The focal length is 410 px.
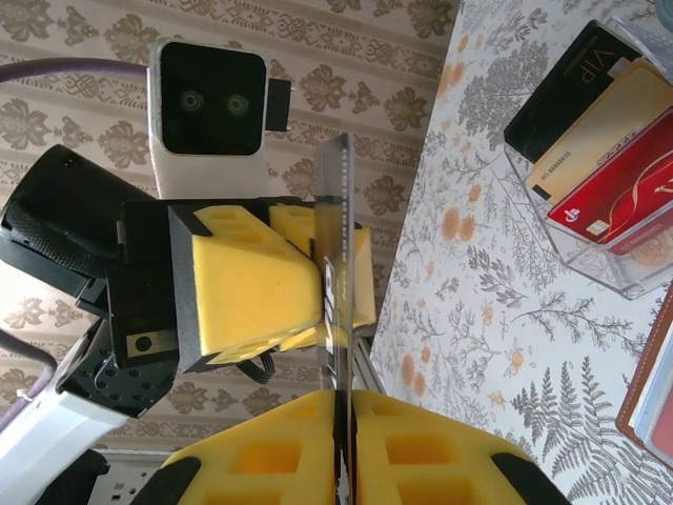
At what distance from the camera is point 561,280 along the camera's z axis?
31.3cm

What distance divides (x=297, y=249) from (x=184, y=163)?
79mm

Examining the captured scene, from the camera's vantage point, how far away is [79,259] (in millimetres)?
214

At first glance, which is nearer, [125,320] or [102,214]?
[125,320]

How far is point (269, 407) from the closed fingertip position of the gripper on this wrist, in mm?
734

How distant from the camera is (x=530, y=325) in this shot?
33.8 centimetres

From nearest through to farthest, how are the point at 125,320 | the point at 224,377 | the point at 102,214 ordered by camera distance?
the point at 125,320
the point at 102,214
the point at 224,377

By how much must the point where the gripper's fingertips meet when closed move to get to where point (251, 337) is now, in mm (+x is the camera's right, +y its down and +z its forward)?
(-25, -13, 17)

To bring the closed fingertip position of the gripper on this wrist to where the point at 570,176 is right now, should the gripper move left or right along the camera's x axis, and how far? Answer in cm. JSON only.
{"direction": "right", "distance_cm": 14.3}

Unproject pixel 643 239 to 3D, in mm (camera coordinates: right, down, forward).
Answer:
(182, -8, 244)

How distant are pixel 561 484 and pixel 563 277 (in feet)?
0.48

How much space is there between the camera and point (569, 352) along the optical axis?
29.5 centimetres

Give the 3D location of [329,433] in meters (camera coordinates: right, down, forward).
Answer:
(-0.002, 0.031, 0.070)

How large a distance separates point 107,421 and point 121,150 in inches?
16.96

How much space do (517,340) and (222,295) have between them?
30.8 cm

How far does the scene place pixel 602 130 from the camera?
230 mm

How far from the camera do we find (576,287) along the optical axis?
0.30 meters

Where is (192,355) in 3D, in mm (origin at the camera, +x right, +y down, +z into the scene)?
(-44, 31, 123)

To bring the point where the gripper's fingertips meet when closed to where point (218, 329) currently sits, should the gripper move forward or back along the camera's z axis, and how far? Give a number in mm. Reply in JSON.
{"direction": "forward", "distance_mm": 19}

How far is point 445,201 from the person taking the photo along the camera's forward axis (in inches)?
20.29

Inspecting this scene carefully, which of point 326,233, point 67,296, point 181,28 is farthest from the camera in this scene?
point 67,296

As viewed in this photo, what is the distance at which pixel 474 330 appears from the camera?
41.3 cm

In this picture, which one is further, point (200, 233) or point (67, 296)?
point (67, 296)

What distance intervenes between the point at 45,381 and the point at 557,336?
15.12 inches

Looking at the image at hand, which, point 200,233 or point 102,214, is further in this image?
point 102,214

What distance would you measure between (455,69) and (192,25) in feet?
1.20

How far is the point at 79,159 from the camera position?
0.22 metres
